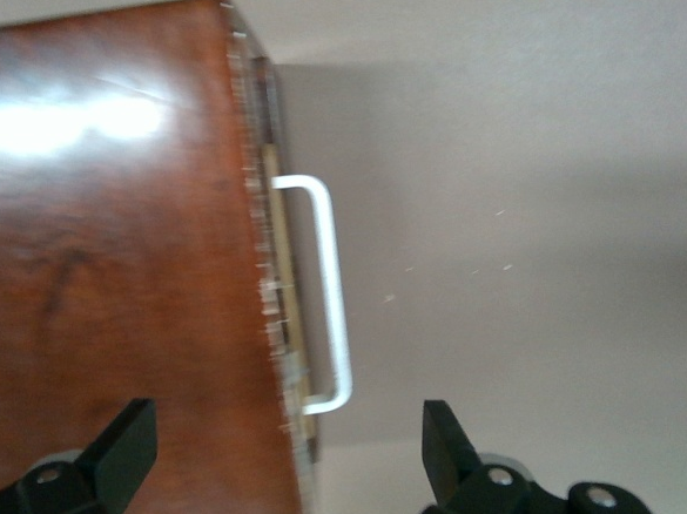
### With a tolerance of 24 mm, is the gripper pointed at the handle @ (317, 404)?
(A) Yes
(B) No
B

### The handle @ (317, 404): how far in front of the fingers, along the direction the hand points?
(A) 66 mm
(B) 144 mm
B

